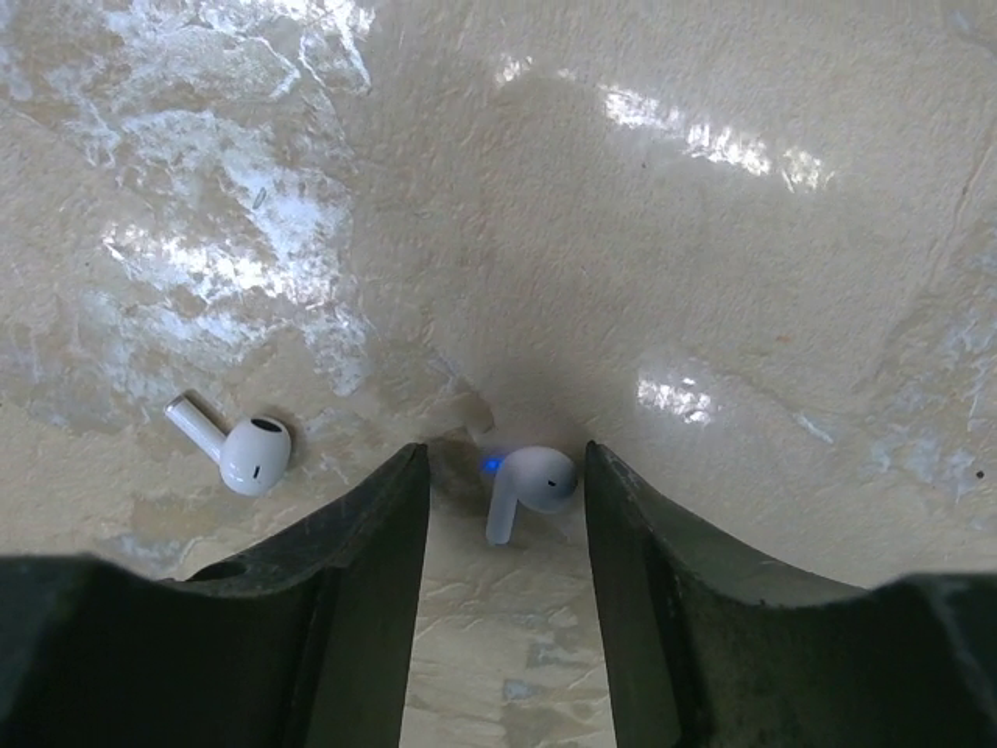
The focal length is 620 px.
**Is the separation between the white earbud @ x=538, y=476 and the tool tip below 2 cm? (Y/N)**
Y

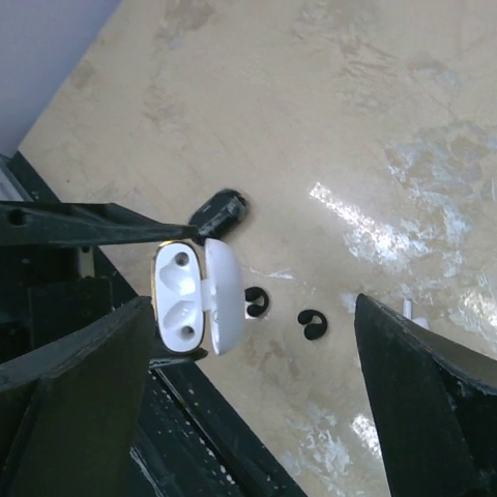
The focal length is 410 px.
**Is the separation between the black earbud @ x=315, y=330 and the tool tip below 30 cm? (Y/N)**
Y

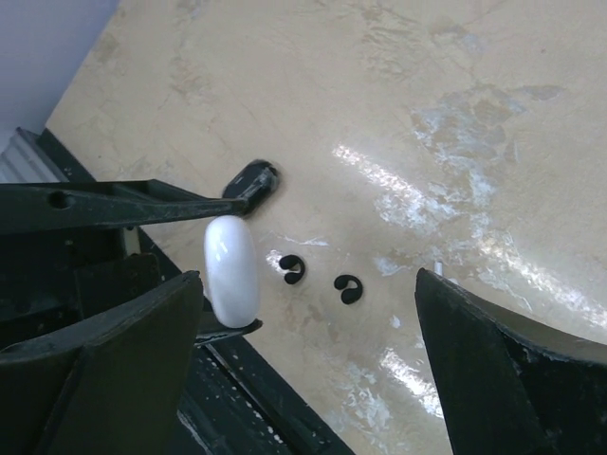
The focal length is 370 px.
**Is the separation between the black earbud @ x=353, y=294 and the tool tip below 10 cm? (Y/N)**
N

